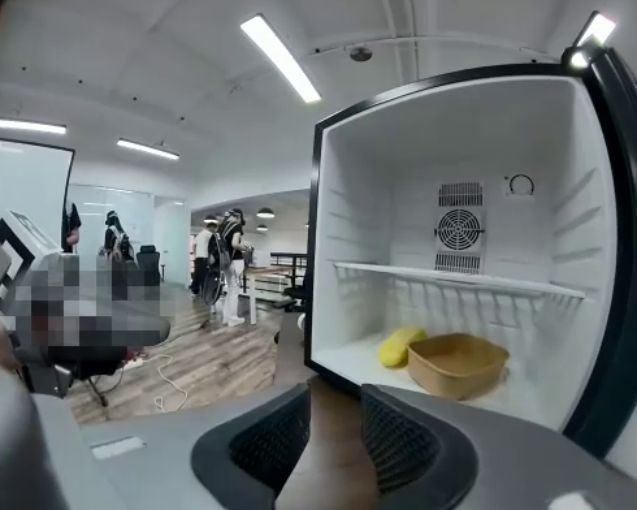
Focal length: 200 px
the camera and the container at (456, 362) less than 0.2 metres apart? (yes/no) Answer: No
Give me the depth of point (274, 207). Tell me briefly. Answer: The camera is separated from point (274, 207) by 4.56 metres.
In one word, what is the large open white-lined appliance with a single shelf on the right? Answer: Fridge
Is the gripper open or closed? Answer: The gripper is open, with a gap between its two black fingers.
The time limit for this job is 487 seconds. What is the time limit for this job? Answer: 487 seconds
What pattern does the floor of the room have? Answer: Wood-plank grain
